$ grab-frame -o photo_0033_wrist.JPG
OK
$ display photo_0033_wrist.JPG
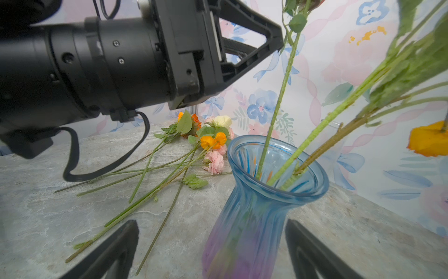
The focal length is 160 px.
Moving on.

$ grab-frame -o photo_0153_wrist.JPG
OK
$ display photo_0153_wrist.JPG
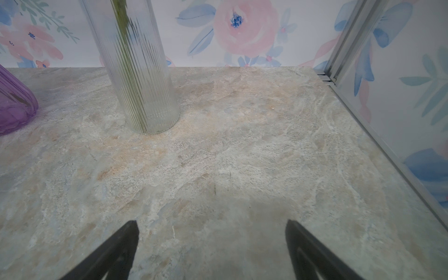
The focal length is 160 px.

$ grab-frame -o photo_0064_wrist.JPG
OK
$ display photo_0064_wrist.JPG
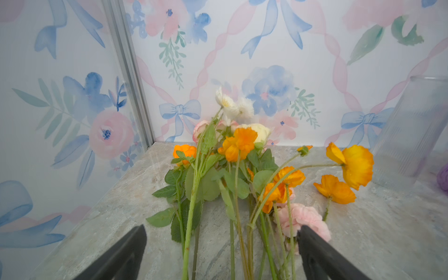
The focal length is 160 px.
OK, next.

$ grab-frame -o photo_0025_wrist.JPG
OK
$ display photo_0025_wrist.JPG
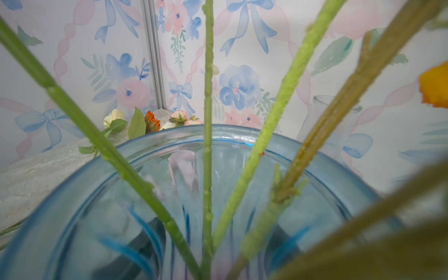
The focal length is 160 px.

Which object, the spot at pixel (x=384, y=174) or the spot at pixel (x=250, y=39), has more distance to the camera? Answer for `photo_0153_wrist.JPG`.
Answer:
spot at pixel (x=250, y=39)
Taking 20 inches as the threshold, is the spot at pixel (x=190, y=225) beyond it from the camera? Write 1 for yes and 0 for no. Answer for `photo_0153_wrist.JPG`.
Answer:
0
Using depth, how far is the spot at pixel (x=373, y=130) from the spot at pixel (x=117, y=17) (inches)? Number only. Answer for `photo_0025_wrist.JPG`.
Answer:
32.0
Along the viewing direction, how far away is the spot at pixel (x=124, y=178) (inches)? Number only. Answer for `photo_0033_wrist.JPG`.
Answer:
16.1
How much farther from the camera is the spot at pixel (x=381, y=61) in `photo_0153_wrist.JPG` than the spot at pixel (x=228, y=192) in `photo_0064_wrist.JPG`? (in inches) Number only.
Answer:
3.0
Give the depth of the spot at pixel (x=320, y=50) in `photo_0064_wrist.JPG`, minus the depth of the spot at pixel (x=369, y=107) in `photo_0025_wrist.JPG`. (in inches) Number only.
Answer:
2.5
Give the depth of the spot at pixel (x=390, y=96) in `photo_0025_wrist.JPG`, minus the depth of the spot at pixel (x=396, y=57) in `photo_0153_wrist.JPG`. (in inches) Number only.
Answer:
2.0
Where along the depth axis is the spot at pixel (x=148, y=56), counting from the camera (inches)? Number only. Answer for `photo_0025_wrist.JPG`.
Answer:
26.4
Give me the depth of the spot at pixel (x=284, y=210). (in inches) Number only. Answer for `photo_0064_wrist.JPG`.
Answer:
9.6
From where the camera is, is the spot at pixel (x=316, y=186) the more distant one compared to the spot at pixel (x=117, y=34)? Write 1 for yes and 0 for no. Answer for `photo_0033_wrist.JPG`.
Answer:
1
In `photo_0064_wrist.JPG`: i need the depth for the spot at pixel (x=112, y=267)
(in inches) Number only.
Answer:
2.5
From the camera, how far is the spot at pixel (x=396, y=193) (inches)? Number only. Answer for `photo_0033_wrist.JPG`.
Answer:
18.1
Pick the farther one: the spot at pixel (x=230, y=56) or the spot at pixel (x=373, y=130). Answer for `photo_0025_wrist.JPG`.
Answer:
spot at pixel (x=230, y=56)
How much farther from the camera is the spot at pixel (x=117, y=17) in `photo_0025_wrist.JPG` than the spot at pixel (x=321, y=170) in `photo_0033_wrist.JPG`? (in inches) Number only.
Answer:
15.0
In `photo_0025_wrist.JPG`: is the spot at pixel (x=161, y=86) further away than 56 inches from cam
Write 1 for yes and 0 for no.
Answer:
0
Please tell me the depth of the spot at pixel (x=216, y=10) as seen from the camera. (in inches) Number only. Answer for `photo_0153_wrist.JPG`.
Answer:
13.4
